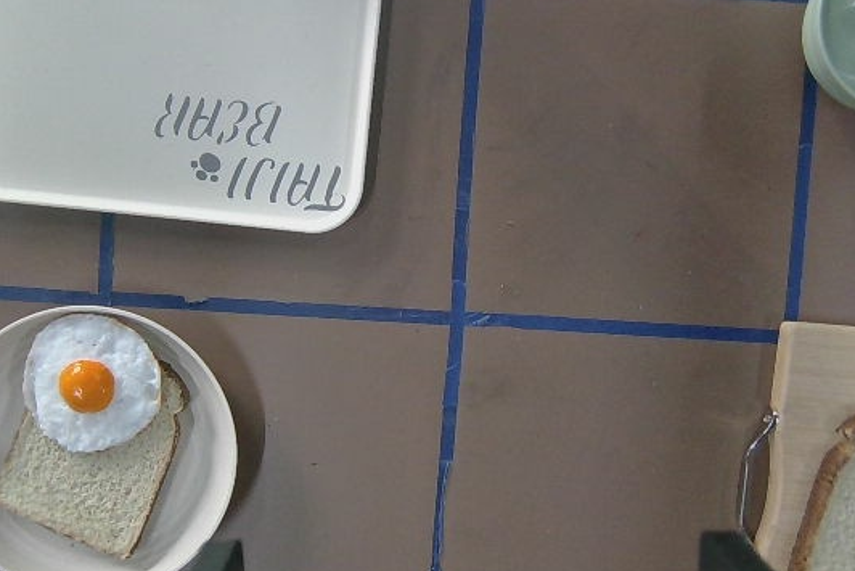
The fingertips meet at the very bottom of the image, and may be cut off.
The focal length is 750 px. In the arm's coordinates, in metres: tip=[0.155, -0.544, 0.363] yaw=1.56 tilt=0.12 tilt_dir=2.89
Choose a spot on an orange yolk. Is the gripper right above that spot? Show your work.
Orange yolk: at (84, 380)
Going straight down, the gripper lands at: (416, 368)
Gap right in the picture: about -0.215 m
Gap up in the picture: about 0.002 m
Picture right, in the arm's axes = (cos(yaw), sin(yaw)) = (cos(1.56), sin(1.56)) = (0.011, 1.000)
Picture up, in the arm's axes = (-sin(yaw), cos(yaw)) = (-1.000, 0.011)
Move = gap right * picture right + gap up * picture up = -0.215 * (0.011, 1.000) + 0.002 * (-1.000, 0.011) = (-0.004, -0.215) m
New position = tip + move = (0.155, -0.544) + (-0.004, -0.215) = (0.151, -0.759) m
Distance to move = sqrt((-0.004)^2 + (-0.215)^2) = 0.215 m
Lined up (within 0.02 m)? 0.215 >= 0.02, so no
